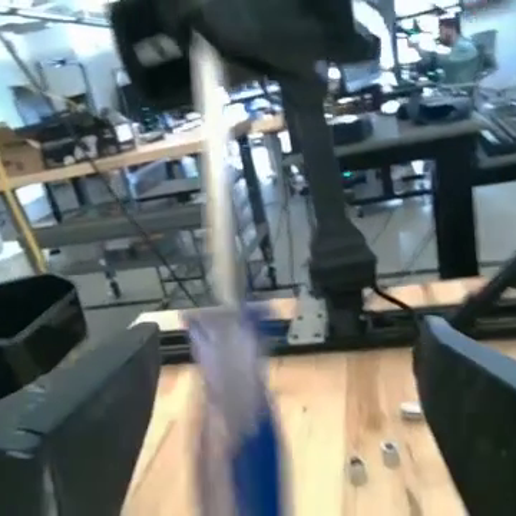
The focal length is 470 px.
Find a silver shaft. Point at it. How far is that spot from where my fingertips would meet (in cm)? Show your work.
Where the fingertips would meet: at (293, 343), depth ≈ 11.0 cm
Silver shaft: at (207, 62), depth ≈ 15.4 cm
Forward = object depth − fingertip depth = 15.4 − 11.0 = 4.4 cm
Right of the fingertips ≈ -2.4 cm
Down from the fingertips ≈ -8.5 cm
Straight-line distance = √(forward² + right² + down²) = √(4.4² + (-2.4)² + (-8.5)²) = 9.9 cm
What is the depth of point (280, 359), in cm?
65.8
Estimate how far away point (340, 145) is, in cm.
112.7
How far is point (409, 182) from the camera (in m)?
3.65
